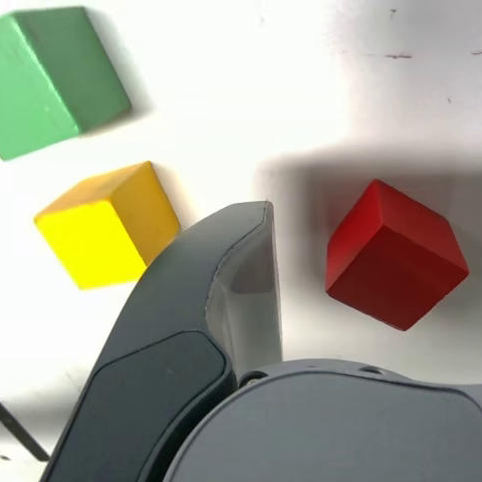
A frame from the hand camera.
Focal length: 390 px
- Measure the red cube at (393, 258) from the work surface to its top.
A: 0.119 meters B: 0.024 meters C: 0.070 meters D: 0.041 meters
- D
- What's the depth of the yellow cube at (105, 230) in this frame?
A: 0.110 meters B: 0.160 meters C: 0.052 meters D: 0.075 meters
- B
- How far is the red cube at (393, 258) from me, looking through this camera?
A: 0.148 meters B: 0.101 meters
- A
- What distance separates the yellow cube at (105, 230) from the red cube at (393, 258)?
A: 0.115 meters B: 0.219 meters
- A
